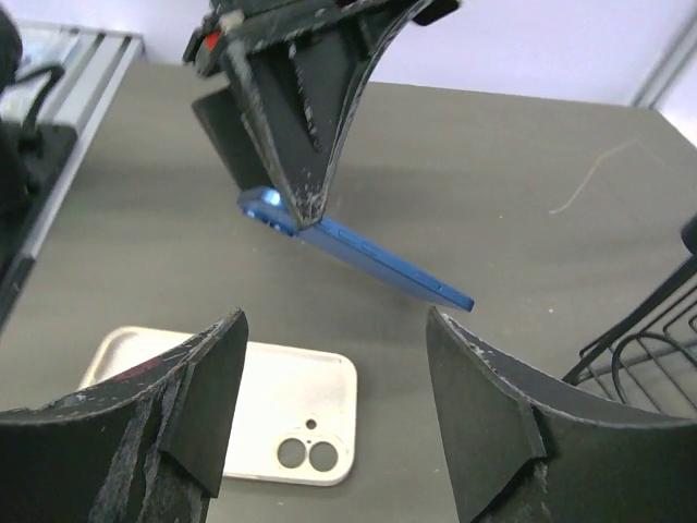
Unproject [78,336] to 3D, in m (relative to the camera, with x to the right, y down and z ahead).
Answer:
(-0.166, 0.044, 0.260)

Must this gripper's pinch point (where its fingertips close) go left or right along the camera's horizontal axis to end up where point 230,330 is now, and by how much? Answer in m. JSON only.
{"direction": "left", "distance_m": 0.031}

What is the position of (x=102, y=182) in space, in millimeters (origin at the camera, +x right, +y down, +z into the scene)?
(-204, -69, 351)

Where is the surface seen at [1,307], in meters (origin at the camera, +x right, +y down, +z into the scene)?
(-0.216, 0.026, 0.262)

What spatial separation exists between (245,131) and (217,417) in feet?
0.60

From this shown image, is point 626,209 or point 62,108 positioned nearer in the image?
point 62,108

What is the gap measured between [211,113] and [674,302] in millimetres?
376

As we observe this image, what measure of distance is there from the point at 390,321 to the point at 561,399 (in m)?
0.23

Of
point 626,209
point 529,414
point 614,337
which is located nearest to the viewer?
point 529,414

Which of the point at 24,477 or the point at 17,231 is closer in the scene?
the point at 24,477

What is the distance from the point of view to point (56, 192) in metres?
0.34

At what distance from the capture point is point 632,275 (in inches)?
14.62

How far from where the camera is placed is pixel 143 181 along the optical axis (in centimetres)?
35.9

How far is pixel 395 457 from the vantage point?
24.1cm

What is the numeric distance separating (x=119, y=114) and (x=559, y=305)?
1.438 ft

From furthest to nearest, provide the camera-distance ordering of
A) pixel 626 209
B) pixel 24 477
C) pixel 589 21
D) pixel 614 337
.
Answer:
pixel 589 21 → pixel 626 209 → pixel 614 337 → pixel 24 477

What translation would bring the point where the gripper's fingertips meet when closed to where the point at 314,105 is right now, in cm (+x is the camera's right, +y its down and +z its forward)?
(-1.1, -9.0, 3.7)

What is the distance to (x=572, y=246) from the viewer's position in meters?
0.38

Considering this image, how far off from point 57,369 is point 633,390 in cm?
36.9

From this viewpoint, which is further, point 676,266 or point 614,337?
point 676,266

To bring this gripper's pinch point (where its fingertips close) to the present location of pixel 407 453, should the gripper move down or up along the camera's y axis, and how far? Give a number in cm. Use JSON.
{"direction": "down", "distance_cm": 8.8}

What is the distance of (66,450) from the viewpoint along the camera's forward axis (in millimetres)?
52

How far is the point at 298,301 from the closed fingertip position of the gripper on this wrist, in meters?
0.16

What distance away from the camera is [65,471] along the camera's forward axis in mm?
52

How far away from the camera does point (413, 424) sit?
0.839 ft

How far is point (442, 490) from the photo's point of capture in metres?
0.23

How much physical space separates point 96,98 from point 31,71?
60 millimetres
